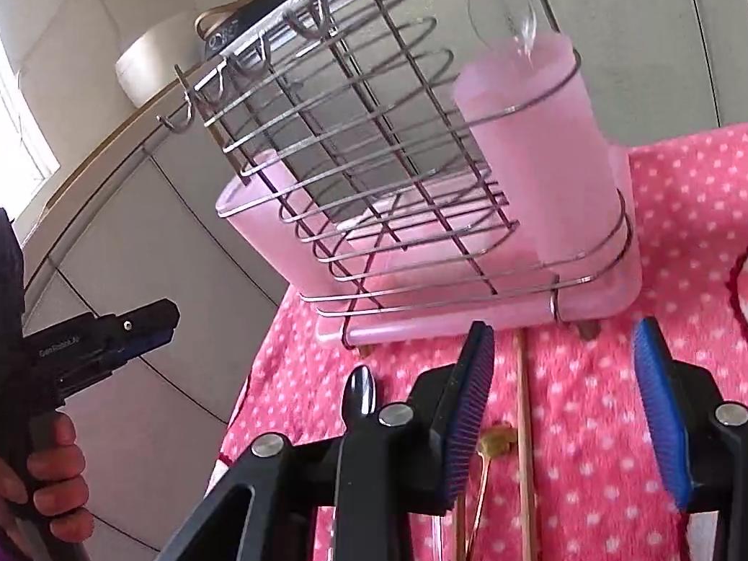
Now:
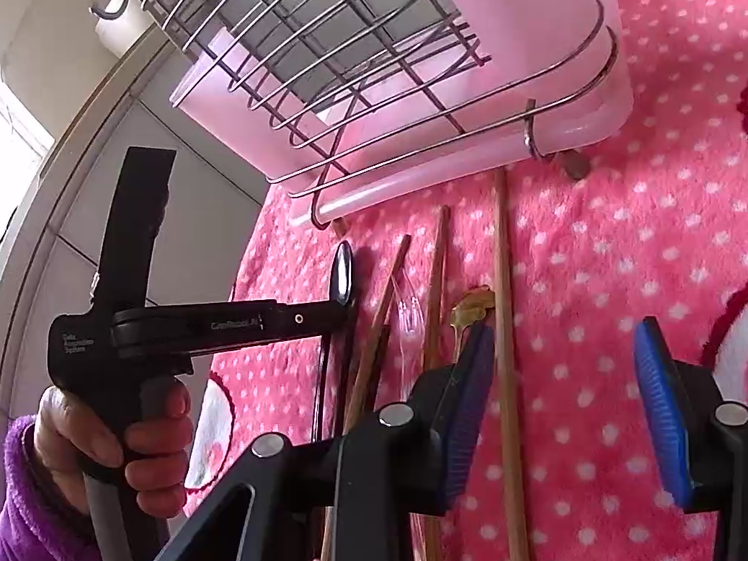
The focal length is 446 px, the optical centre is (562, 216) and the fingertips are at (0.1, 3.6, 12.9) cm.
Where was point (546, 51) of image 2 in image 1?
[577, 242]
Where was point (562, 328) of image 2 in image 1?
[575, 463]
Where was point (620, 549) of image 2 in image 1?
out of view
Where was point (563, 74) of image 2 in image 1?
[587, 260]
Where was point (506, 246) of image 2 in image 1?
[527, 391]
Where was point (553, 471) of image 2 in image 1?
out of view
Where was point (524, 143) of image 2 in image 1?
[549, 310]
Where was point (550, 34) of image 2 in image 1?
[582, 229]
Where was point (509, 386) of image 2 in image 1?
[529, 506]
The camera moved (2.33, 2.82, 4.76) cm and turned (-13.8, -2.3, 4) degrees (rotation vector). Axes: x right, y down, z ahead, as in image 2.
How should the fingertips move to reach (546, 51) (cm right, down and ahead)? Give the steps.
Match in image 1: (577, 242)
Lens distortion: too large to triangulate
Depth ≈ 18.7 cm
Right of the camera ≈ -0.7 cm
Down from the camera ≈ -7.3 cm
Offset = (right, down, depth) − fingertips = (-0.7, -7.3, 18.7) − (0.1, 3.6, 12.9) = (-0.8, -10.9, 5.8) cm
Between the fingers? no
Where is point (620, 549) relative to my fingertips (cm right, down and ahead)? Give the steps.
Match in image 1: out of view, so can't triangulate
Depth ≈ 12.9 cm
Right of the camera ≈ 2.1 cm
Down from the camera ≈ 12.2 cm
Offset = (right, down, depth) − fingertips = (2.1, 12.2, 12.9) − (0.1, 3.6, 12.9) = (2.0, 8.6, 0.0) cm
Between the fingers? no
